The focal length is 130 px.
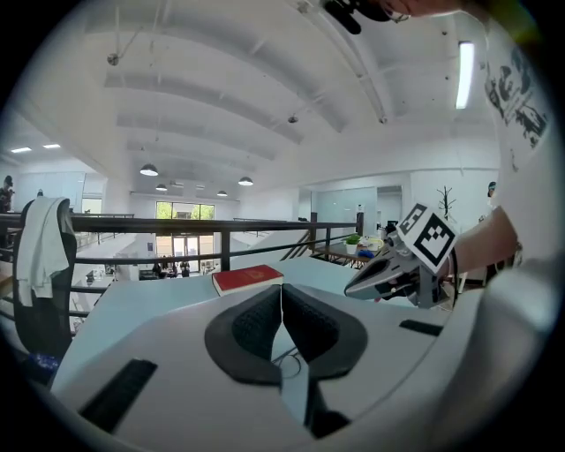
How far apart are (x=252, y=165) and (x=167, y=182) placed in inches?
157.66

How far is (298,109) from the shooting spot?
2803mm

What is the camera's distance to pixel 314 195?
230.63 inches

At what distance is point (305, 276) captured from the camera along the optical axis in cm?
66.4

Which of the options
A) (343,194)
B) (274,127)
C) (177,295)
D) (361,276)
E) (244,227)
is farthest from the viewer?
(343,194)

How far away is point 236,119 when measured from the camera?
3.128 meters

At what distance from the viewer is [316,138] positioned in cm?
402.2

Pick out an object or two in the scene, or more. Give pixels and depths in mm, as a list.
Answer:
- red book (248, 280): 502 mm

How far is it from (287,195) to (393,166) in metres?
3.710

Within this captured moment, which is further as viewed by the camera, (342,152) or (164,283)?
(342,152)

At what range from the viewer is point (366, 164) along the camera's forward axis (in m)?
3.089

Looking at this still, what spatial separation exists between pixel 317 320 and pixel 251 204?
6.342 meters

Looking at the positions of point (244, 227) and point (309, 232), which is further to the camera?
point (309, 232)

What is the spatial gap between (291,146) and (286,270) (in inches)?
197.41

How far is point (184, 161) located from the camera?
15.111 feet

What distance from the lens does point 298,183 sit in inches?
185.51

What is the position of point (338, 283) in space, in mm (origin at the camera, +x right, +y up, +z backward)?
(274, -295, -572)

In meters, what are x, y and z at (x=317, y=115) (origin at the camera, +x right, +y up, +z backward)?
(0.991, 2.909, -2.981)
